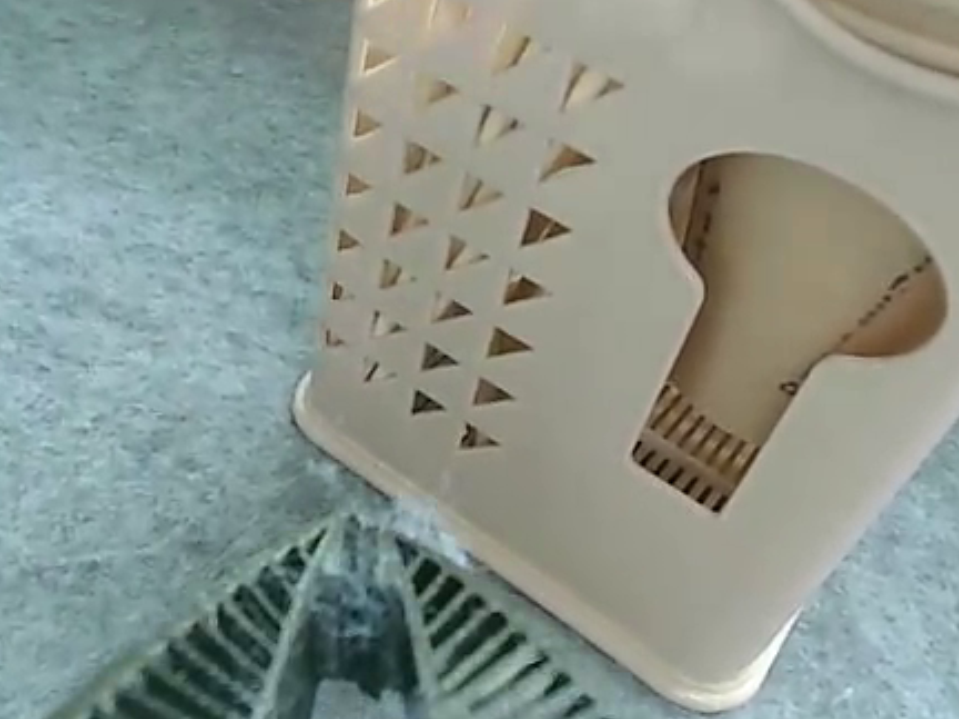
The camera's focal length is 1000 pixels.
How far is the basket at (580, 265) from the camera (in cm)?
20.2
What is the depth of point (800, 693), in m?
0.248
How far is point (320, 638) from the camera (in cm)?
11.3
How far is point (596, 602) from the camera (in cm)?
24.4
